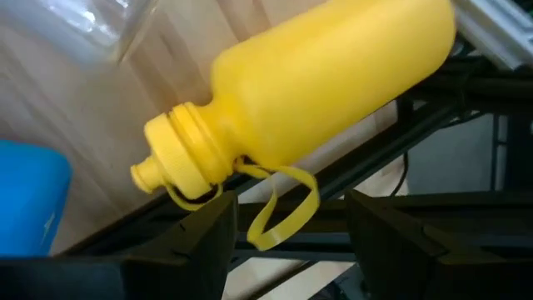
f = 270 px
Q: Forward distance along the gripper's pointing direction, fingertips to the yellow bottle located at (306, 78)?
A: 1.6 inches
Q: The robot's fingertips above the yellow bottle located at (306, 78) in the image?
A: no
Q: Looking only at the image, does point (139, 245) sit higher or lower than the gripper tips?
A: lower
